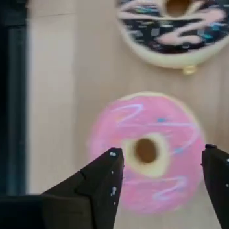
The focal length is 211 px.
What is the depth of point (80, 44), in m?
0.171
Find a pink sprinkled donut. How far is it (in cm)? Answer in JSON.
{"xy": [147, 153], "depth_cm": 13.9}
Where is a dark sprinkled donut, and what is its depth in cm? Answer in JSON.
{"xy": [177, 25], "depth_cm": 12.8}
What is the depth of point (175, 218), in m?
0.158
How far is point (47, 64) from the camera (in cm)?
17.6
